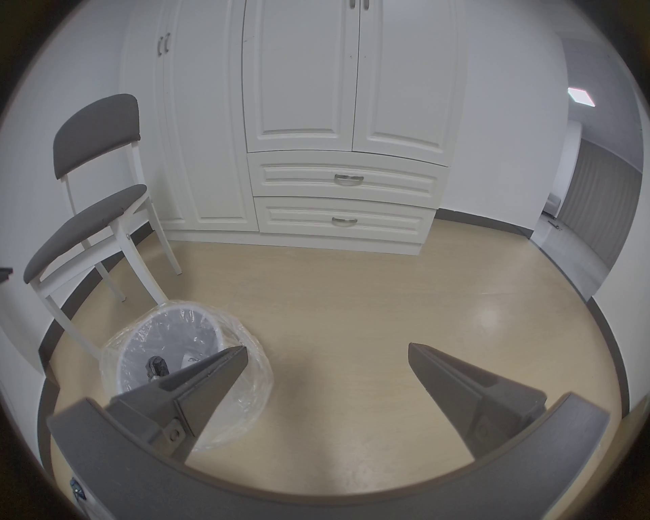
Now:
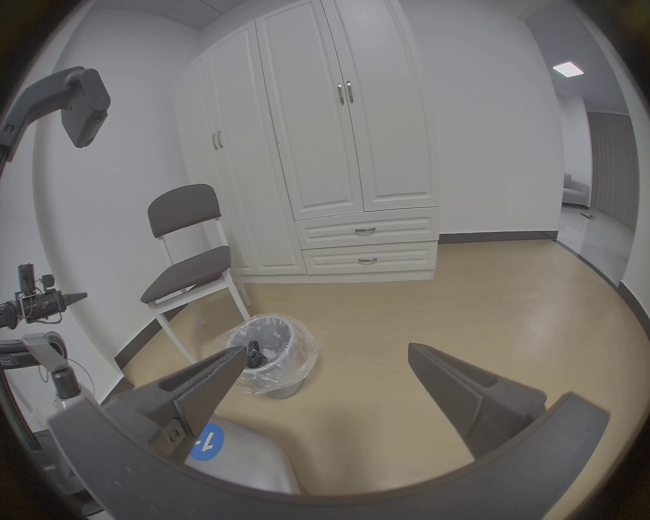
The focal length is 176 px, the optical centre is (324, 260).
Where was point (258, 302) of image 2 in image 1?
[190, 269]
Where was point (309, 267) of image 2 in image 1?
[263, 222]
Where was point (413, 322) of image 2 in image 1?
[400, 310]
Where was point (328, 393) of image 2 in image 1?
[290, 420]
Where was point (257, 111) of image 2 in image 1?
[227, 6]
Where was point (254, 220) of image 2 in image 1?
[191, 151]
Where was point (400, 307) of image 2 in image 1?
[382, 287]
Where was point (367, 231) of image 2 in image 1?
[350, 179]
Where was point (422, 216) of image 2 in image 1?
[426, 174]
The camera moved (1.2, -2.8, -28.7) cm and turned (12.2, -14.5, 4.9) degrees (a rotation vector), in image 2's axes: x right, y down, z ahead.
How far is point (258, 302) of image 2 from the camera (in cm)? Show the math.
In image 1: (190, 269)
Lens distortion: too large to triangulate
Depth ~ 110.3 cm
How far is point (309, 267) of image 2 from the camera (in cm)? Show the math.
In image 1: (263, 222)
Lens distortion: small
Corrected for the turn = (263, 222) rotated by (-12.2, 14.5, -4.9) degrees = (309, 264)
Parallax in y = 264 - 267 = -3 px, too small to triangulate
Depth ~ 113.4 cm
